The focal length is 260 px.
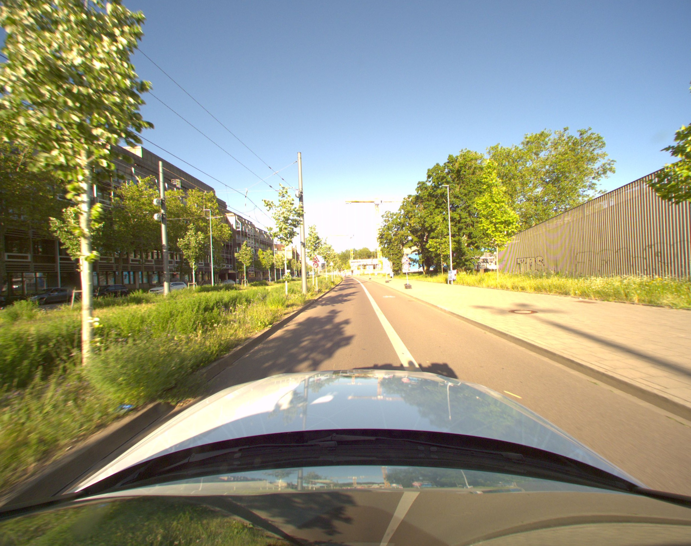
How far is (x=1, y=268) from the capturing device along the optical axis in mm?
23776

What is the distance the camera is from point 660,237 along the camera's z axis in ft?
45.6

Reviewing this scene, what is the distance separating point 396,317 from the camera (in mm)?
8802

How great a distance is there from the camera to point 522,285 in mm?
13852

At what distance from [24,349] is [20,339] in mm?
210

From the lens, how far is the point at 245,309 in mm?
9048

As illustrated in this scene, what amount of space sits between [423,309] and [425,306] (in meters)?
0.89

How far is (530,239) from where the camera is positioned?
25.5 meters

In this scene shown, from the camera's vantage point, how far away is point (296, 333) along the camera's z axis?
677 cm

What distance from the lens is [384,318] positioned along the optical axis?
28.8 ft

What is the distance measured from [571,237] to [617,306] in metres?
15.7

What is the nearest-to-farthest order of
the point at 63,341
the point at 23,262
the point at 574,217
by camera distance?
the point at 63,341 → the point at 574,217 → the point at 23,262

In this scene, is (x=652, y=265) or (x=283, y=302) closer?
(x=283, y=302)

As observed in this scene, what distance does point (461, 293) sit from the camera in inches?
576

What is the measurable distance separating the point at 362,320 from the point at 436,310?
3491 millimetres

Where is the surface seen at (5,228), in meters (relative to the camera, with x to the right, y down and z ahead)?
(-31.85, -3.96, 23.90)

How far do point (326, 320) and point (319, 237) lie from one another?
15935mm

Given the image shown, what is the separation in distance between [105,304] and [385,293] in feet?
54.2

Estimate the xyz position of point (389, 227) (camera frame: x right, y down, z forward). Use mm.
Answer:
(7892, -8683, 51677)

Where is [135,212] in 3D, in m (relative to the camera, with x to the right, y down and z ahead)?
(-26.78, -7.20, 32.19)

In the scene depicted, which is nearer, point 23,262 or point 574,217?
point 574,217

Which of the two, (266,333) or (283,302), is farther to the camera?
(283,302)

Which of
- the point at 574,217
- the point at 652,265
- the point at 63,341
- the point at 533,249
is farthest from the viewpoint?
the point at 533,249
